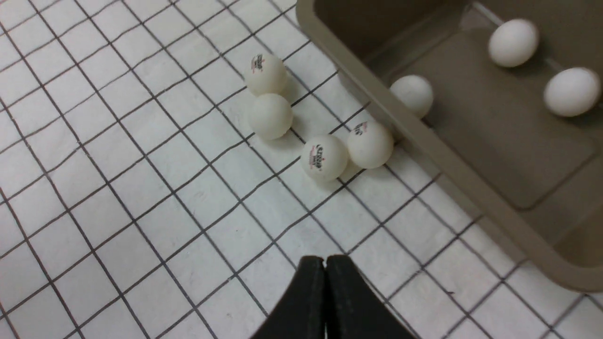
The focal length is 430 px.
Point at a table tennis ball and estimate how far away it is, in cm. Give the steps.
Position in the image: (369, 139)
Edges: (370, 121), (370, 168)
Size in the image = 168 − 121 = 47 px
True size ≈ 3.9 cm
Depth = focal length × true size / size in the image = 430 × 3.9 / 47 = 35.7 cm
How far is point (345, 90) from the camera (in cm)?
41.5
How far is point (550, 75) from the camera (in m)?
0.404
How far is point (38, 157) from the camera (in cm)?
40.2
